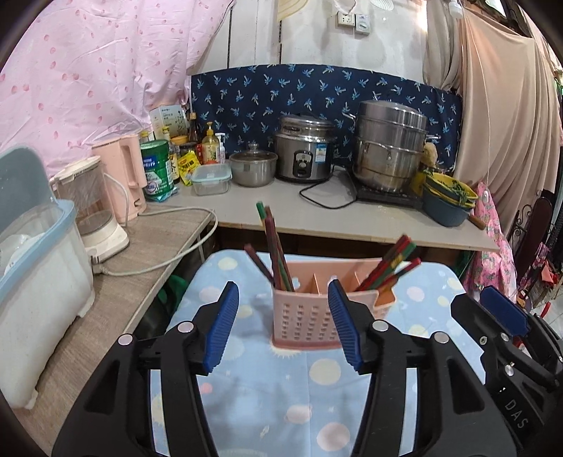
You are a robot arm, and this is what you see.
**Question:** I'm about to grab the rice cooker. How wide is it (mm)? Just the number.
**Answer:** 240

